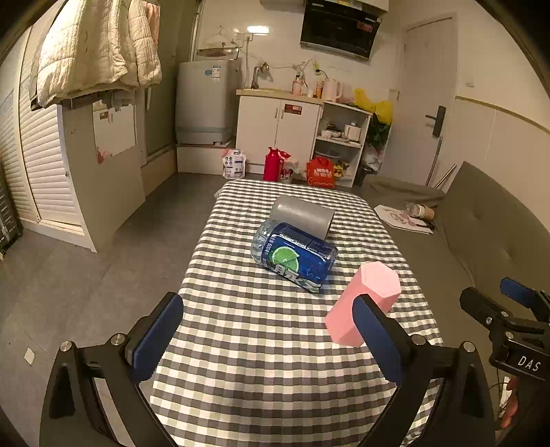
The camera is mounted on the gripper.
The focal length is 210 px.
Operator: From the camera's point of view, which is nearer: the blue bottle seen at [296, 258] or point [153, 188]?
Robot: the blue bottle seen at [296, 258]
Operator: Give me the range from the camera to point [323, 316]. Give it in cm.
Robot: 26.0 cm
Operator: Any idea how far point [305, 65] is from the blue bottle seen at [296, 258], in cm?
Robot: 223.9 cm
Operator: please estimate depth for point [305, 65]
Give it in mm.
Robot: 1618 mm
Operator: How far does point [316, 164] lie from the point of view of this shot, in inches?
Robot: 69.2 in
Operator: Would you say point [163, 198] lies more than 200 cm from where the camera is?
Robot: no
